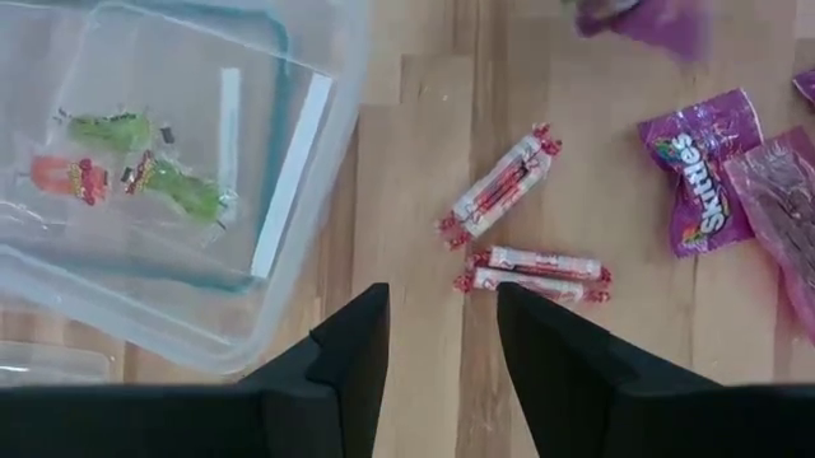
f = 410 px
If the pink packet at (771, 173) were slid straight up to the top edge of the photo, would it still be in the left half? no
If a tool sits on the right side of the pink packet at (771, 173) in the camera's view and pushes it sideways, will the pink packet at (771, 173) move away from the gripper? no
